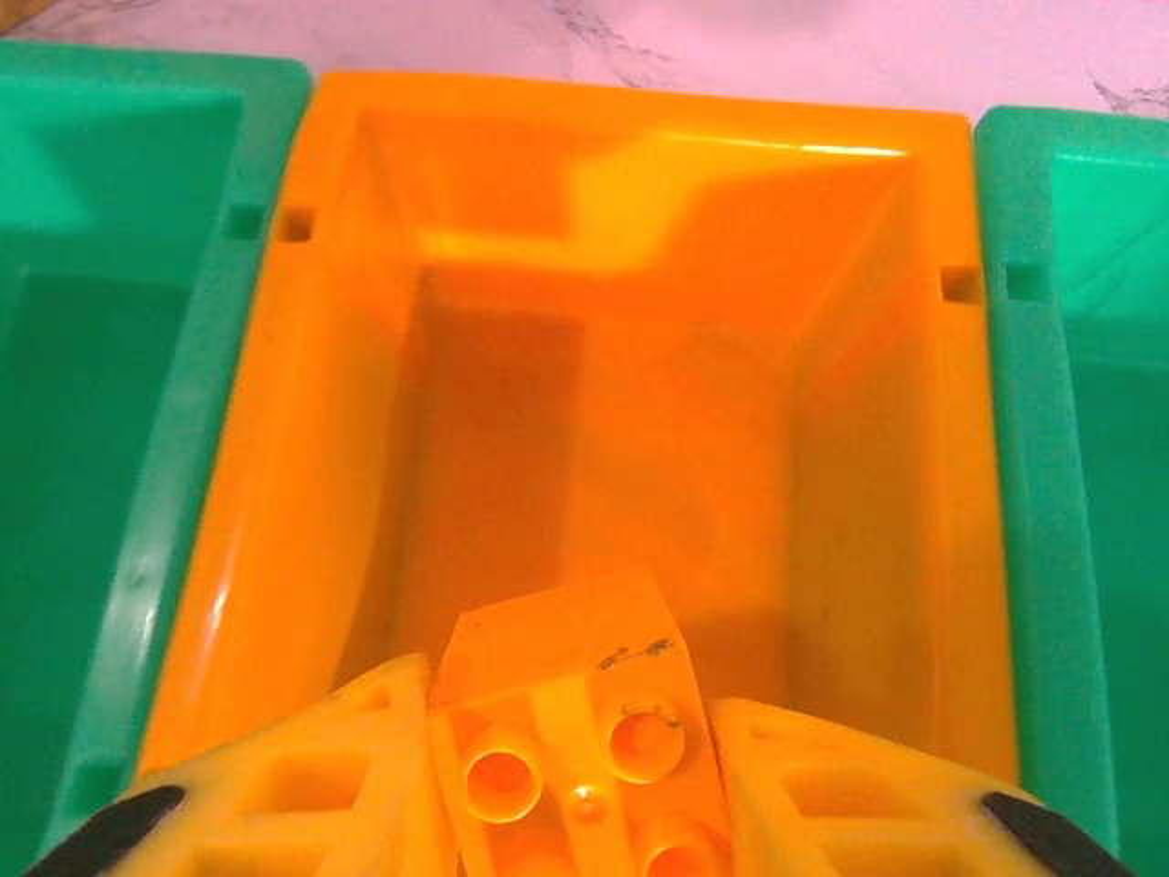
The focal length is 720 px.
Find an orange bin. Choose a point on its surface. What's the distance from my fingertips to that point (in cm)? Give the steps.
Where the fingertips would meet: pixel (588, 721), depth ≈ 9.3 cm
Orange bin: pixel (578, 333), depth ≈ 19.2 cm
Forward = object depth − fingertip depth = 19.2 − 9.3 = 9.9 cm
Right of the fingertips ≈ -0.2 cm
Down from the fingertips ≈ -6.6 cm
Total distance = √(forward² + right² + down²) = √(9.9² + (-0.2)² + (-6.6)²) = 11.9 cm
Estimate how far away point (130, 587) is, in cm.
10.6
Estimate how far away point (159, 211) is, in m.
0.155
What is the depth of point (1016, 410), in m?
0.111
